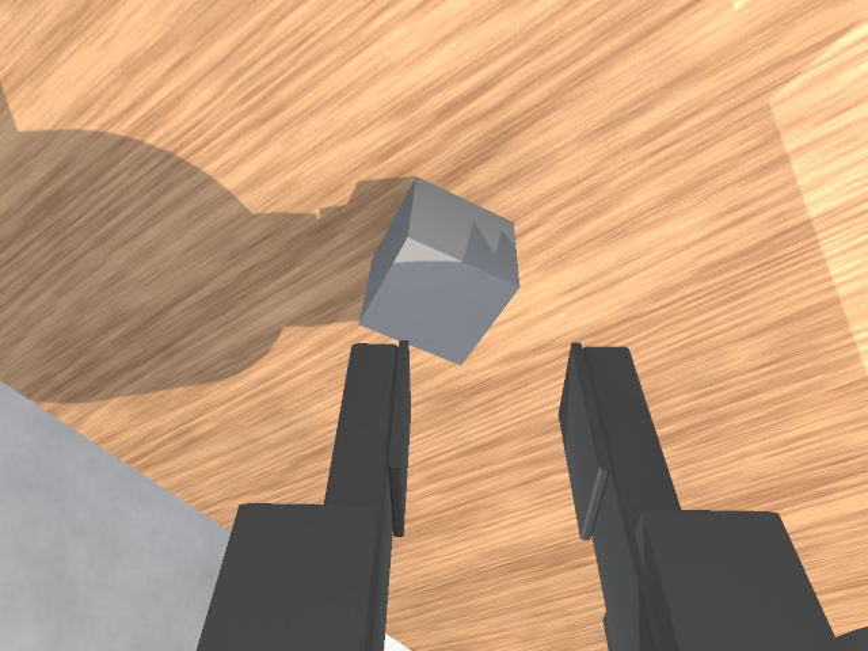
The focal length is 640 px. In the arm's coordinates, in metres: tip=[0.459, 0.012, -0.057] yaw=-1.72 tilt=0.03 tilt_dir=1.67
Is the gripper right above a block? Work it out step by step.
Block: pixel (441, 273)
Spot straight below the gripper: (485, 304)
Error right in the picture ≈ -0.010 m
Error up in the picture ≈ 0.009 m
Picture right, in the arm's axes = (cos(yaw), sin(yaw)) = (cos(-1.72), sin(-1.72)) = (-0.149, -0.989)
Picture up, in the arm's axes = (-sin(yaw), cos(yaw)) = (0.989, -0.149)
Move = error right × picture right + error up × picture up = -0.010 × (-0.149, -0.989) + 0.009 × (0.989, -0.149) = (0.010, 0.009) m
New position = tip + move = (0.459, 0.012) + (0.010, 0.009) = (0.469, 0.021) m
Distance to move = √(0.010² + 0.009²) = 0.013 m
Lined up (within 0.02 m)? 0.013 < 0.02, so yes
